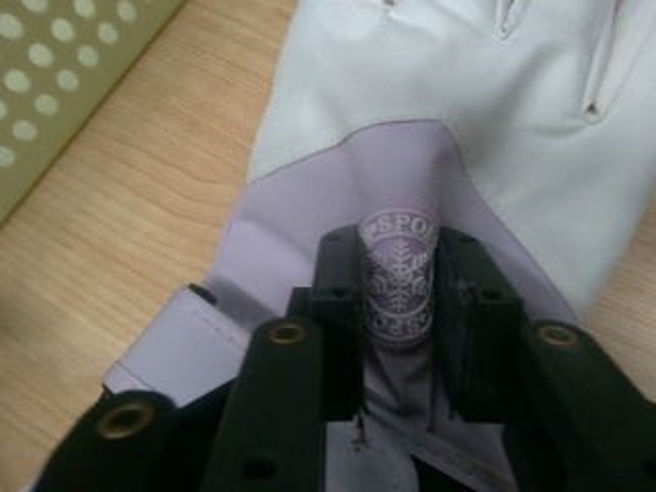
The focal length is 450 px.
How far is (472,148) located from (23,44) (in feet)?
0.635

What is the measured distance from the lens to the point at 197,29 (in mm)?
238

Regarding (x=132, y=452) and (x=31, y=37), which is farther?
(x=31, y=37)

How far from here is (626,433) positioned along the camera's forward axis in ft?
0.157

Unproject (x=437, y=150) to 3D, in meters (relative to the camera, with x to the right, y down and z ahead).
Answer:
(0.022, -0.019, 0.089)

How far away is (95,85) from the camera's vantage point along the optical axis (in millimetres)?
223

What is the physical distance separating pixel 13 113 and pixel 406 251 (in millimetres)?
195

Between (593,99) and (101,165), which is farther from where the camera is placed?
(101,165)

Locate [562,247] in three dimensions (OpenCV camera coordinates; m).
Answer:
(0.052, 0.000, 0.095)

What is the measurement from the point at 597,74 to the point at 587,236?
3.4 centimetres

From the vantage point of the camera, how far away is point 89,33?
0.688 ft

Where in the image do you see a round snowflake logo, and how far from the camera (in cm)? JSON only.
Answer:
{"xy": [396, 277], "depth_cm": 8.8}

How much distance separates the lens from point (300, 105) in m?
0.102

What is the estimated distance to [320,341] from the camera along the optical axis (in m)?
0.067

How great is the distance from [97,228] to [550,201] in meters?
0.187

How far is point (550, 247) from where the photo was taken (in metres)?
0.095

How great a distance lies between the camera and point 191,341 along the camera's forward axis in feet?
0.279

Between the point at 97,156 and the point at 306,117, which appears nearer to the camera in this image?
the point at 306,117
